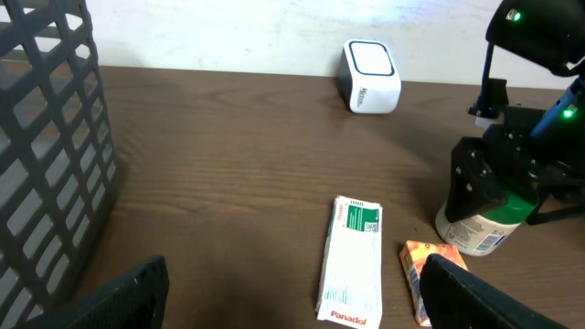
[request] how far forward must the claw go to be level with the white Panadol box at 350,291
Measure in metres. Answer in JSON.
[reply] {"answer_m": 0.111}
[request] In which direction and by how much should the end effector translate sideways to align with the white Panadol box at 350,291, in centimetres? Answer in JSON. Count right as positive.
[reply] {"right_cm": 4.9}
